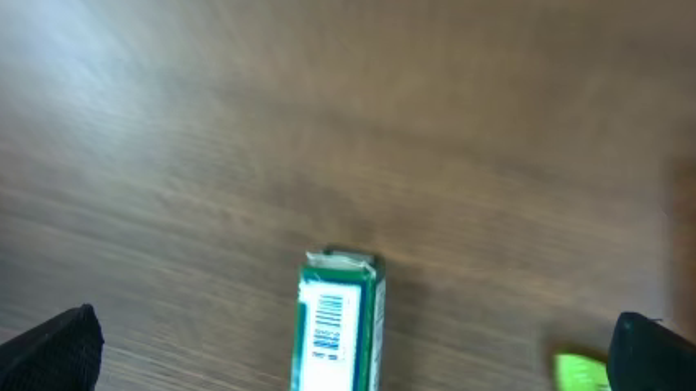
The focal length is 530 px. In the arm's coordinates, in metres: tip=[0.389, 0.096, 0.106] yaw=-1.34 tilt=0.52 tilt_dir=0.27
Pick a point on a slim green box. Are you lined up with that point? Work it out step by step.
Slim green box: at (339, 331)
Spot straight below the gripper: (361, 270)
Offset right in the image ≈ -0.007 m
Offset up in the image ≈ -0.019 m
Image right, in the arm's axes = (cos(yaw), sin(yaw)) = (cos(-1.34), sin(-1.34)) = (0.229, -0.973)
Image up, in the arm's axes = (-sin(yaw), cos(yaw)) = (0.973, 0.229)
Move = offset right × image right + offset up × image up = -0.007 × (0.229, -0.973) + (-0.019) × (0.973, 0.229) = (-0.020, 0.002) m
Goal = tip + move = (0.389, 0.096) + (-0.020, 0.002) = (0.369, 0.098) m
Distance to move = √((-0.020)² + 0.002²) = 0.02010 m
Lined up (within 0.02 m)? 0.02010 ≥ 0.02, so no
